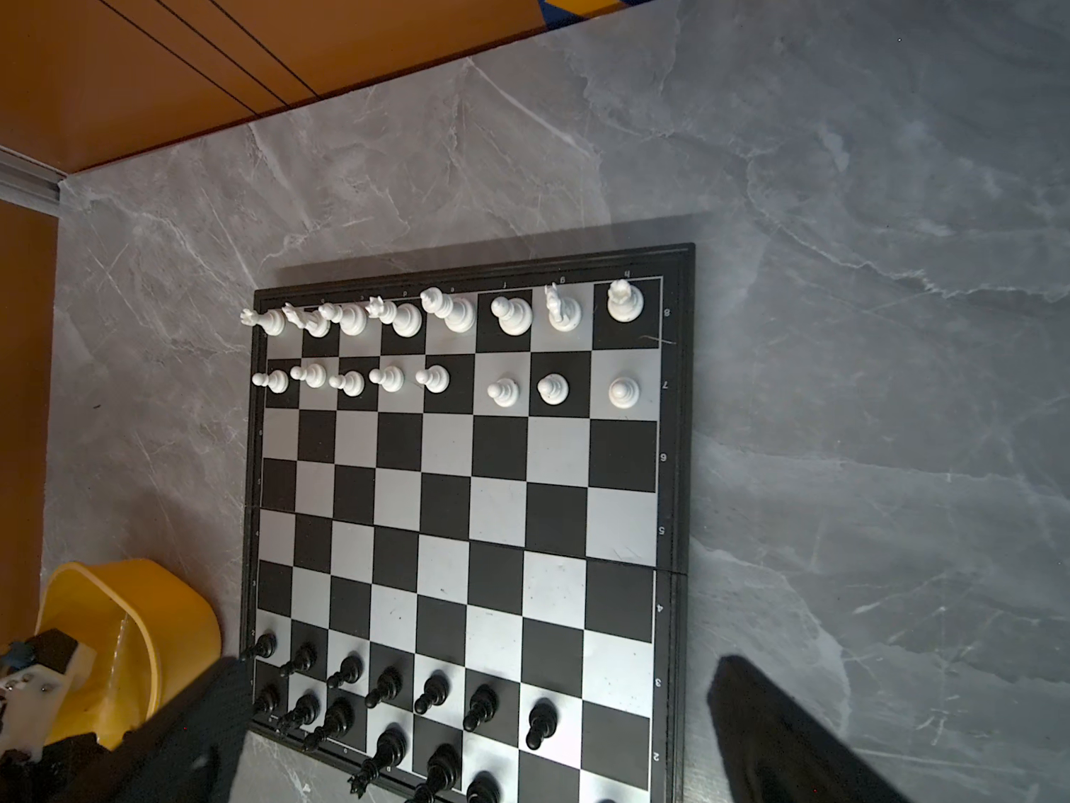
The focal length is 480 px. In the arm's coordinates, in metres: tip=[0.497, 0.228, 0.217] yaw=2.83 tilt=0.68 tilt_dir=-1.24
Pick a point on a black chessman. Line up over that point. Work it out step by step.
Black chessman: at (392, 745)
Going straight down, the gripper lands at: (617, 527)
Gap right in the picture ≈ -0.139 m
Gap up in the picture ≈ -0.136 m
Picture right, in the arm's axes = (cos(yaw), sin(yaw)) = (cos(2.83), sin(2.83)) = (-0.952, 0.307)
Picture up, in the arm's axes = (-sin(yaw), cos(yaw)) = (-0.307, -0.952)
Move = gap right · picture right + gap up · picture up = -0.139 · (-0.952, 0.307) + (-0.136) · (-0.307, -0.952) = (0.174, 0.087) m
Target = tip + move = (0.497, 0.228) + (0.174, 0.087) = (0.671, 0.315) m
Distance to move = √(0.174² + 0.087²) = 0.195 m
Already lined up (within 0.02 m)? 0.195 ≥ 0.02, so no
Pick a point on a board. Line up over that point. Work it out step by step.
Board: at (468, 535)
Going straight down, the gripper lands at: (617, 527)
Gap right in the picture ≈ -0.089 m
Gap up in the picture ≈ -0.011 m
Picture right, in the arm's axes = (cos(yaw), sin(yaw)) = (cos(2.83), sin(2.83)) = (-0.952, 0.307)
Picture up, in the arm's axes = (-sin(yaw), cos(yaw)) = (-0.307, -0.952)
Move = gap right · picture right + gap up · picture up = -0.089 · (-0.952, 0.307) + (-0.011) · (-0.307, -0.952) = (0.088, -0.017) m
Target = tip + move = (0.497, 0.228) + (0.088, -0.017) = (0.585, 0.211) m
Distance to move = √(0.088² + (-0.017)²) = 0.090 m
Already lined up (within 0.02 m)? 0.090 ≥ 0.02, so no
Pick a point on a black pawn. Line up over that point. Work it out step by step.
Black pawn: at (543, 718)
Going straight down, the gripper lands at: (617, 527)
Gap right in the picture ≈ -0.040 m
Gap up in the picture ≈ -0.099 m
Picture right, in the arm's axes = (cos(yaw), sin(yaw)) = (cos(2.83), sin(2.83)) = (-0.952, 0.307)
Picture up, in the arm's axes = (-sin(yaw), cos(yaw)) = (-0.307, -0.952)
Move = gap right · picture right + gap up · picture up = -0.040 · (-0.952, 0.307) + (-0.099) · (-0.307, -0.952) = (0.068, 0.082) m
Target = tip + move = (0.497, 0.228) + (0.068, 0.082) = (0.565, 0.310) m
Distance to move = √(0.068² + 0.082²) = 0.107 m
Already lined up (within 0.02 m)? 0.107 ≥ 0.02, so no
